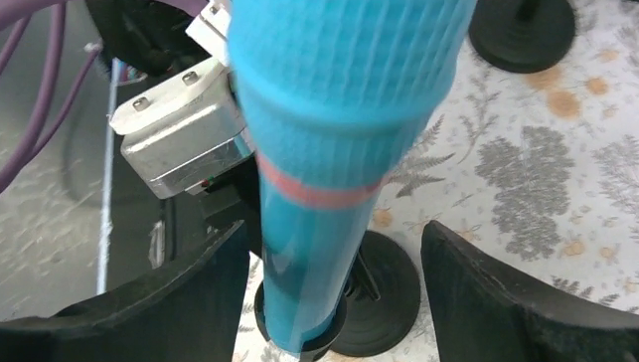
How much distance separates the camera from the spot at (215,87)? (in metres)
It's about 0.15 metres away.
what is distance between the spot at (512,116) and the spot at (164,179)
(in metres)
Estimated: 0.37 metres.
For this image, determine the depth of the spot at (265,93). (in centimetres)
7 centimetres.
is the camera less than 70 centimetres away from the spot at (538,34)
yes
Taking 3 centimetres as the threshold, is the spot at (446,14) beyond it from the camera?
yes
